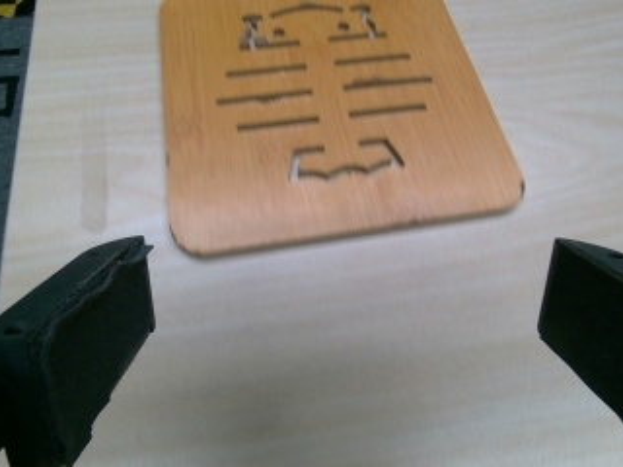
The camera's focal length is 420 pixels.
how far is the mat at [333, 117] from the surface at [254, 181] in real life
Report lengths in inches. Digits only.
1.8
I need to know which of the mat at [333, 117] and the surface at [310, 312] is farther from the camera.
mat at [333, 117]
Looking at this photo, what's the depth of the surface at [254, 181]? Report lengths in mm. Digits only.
168
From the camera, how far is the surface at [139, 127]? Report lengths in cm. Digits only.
17.7
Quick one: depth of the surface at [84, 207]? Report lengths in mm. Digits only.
161
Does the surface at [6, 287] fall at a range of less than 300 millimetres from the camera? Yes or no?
Yes
